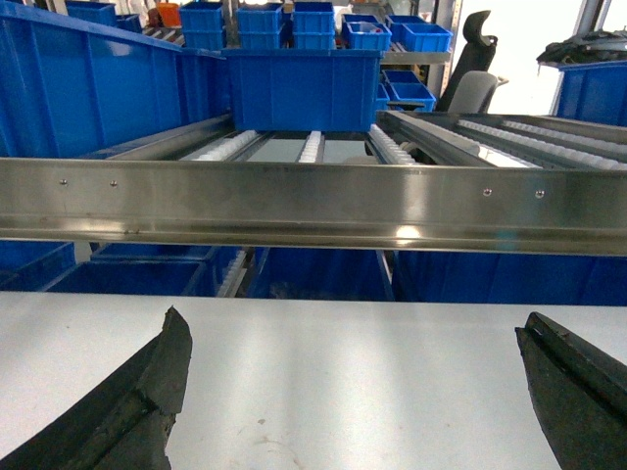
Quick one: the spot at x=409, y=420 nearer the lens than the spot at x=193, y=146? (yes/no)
yes
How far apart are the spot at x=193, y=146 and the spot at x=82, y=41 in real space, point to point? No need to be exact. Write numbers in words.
twenty-four centimetres
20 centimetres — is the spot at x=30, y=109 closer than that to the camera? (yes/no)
no
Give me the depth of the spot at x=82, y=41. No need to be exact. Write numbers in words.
forty-nine centimetres
